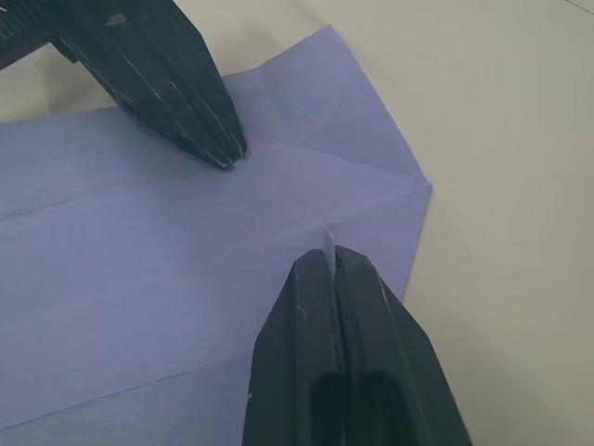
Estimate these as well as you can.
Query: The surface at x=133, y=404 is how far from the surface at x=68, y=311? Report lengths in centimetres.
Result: Straight line: 3.0 cm.
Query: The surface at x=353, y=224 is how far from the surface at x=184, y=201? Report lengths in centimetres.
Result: Straight line: 5.2 cm.
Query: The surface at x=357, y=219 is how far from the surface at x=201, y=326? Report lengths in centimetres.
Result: Straight line: 5.3 cm.
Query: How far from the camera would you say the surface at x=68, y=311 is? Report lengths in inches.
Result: Roughly 3.6 in from the viewpoint.
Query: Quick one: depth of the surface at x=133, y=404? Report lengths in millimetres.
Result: Approximately 80 mm.
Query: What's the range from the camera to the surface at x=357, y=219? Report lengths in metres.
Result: It's 0.108 m away.
